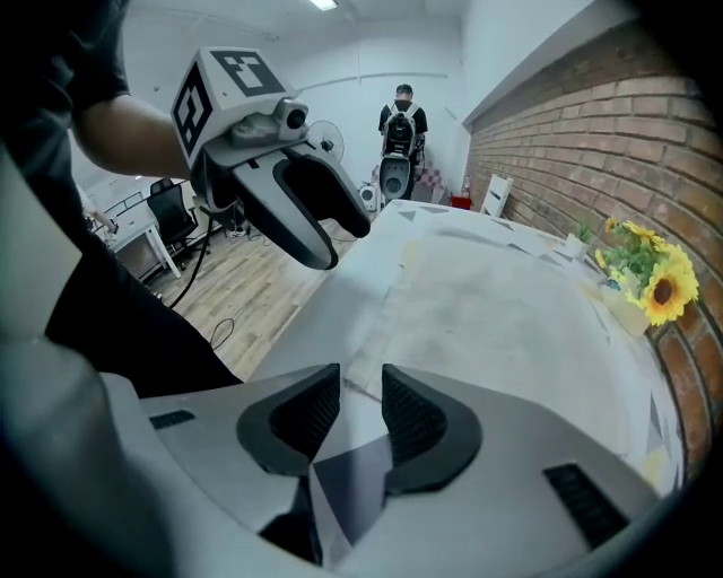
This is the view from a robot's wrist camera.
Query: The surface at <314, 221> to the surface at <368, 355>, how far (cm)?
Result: 10.6
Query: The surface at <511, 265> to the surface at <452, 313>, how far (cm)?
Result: 17.0
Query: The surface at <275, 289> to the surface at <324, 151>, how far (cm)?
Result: 135.7
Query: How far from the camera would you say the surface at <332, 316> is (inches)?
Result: 6.1
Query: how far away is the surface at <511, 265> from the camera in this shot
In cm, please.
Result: 21.9
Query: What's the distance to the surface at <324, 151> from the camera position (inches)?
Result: 5.7
